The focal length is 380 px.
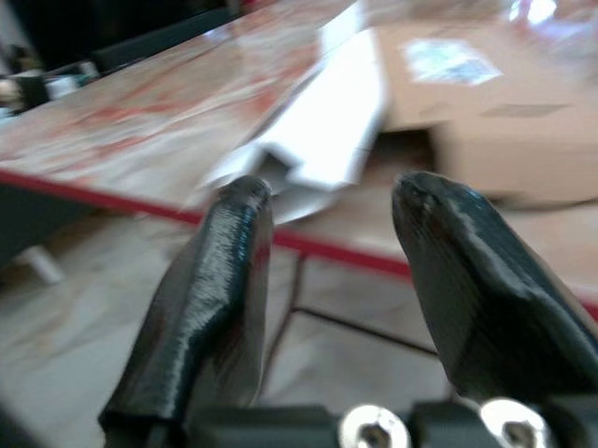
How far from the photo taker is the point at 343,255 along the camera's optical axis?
204mm

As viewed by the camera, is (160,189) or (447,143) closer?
(447,143)

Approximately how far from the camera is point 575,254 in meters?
0.17

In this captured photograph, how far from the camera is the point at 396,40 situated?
1.128ft

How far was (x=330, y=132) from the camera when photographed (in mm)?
221

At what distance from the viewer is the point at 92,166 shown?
1.142ft

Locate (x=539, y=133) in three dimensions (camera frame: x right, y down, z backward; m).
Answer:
(0.129, -0.047, -0.198)

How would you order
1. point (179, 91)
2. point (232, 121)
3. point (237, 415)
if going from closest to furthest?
point (237, 415)
point (232, 121)
point (179, 91)

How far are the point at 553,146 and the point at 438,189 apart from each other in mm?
160

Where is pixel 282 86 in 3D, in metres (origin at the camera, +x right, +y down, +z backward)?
(-0.013, -0.150, -0.421)

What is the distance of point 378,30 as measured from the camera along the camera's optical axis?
37.9 cm

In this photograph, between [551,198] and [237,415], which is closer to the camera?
[237,415]

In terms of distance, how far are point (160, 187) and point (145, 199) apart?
15mm

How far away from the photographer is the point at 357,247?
19.7cm

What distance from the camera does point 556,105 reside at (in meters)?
0.22

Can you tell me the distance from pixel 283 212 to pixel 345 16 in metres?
0.34

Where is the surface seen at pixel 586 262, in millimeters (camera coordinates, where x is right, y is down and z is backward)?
(127, 18, -164)

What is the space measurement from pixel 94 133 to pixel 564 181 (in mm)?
438

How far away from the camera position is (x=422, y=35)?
1.161ft

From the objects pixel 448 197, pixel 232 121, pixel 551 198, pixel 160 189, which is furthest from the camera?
pixel 232 121

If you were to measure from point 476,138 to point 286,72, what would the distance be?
317 millimetres

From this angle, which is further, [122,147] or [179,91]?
[179,91]

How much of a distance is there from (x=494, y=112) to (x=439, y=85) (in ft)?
0.16
